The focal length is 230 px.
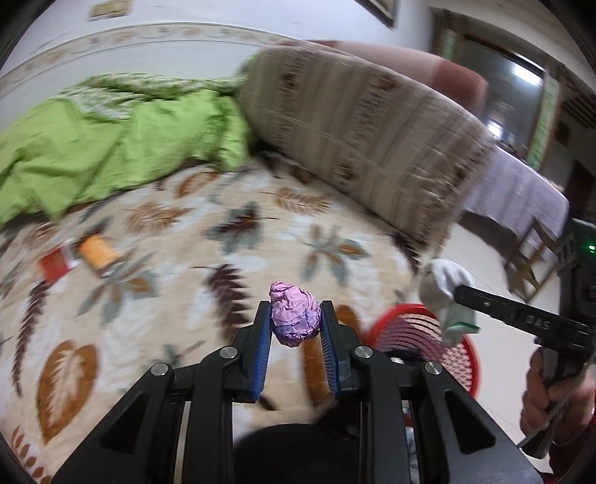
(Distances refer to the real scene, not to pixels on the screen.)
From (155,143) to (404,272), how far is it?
2.367 ft

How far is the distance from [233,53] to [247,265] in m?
1.057

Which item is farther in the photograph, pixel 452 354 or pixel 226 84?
pixel 226 84

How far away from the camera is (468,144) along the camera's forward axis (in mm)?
336

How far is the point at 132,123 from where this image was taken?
1.607 ft

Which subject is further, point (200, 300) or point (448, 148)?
point (448, 148)

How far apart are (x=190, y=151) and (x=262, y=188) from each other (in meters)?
0.284

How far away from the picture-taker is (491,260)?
1271 millimetres

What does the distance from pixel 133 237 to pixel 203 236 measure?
0.151 meters

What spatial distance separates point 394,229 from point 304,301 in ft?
1.547

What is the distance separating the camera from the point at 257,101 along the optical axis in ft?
2.088

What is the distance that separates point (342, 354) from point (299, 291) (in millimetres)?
44

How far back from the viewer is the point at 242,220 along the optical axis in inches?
18.22

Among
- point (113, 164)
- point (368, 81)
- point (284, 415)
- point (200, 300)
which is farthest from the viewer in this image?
point (113, 164)

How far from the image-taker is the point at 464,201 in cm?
38.5

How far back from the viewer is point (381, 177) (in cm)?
48.5

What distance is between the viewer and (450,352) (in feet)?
1.001

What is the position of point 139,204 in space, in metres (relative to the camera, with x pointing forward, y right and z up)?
(0.463, -0.387, 0.095)

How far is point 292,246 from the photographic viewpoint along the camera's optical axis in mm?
417

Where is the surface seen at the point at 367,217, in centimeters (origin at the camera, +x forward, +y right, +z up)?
(54.7, 17.0, 6.2)

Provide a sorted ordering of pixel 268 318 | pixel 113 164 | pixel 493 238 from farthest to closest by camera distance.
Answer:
pixel 493 238 > pixel 113 164 > pixel 268 318

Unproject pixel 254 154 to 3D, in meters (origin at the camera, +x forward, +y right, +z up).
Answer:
(0.781, -0.156, 0.317)

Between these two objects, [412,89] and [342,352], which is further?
[412,89]
